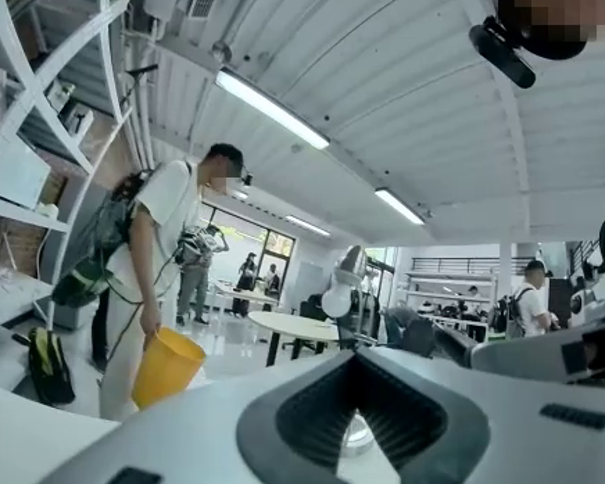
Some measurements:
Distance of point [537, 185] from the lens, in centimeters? 165.6 centimeters
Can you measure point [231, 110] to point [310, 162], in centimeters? 133.0 centimeters
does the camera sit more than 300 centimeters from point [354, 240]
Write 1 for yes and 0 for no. 1
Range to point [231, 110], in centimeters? 246.5 centimeters
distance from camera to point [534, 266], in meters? 1.136 meters
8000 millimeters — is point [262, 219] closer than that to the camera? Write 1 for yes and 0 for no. 1
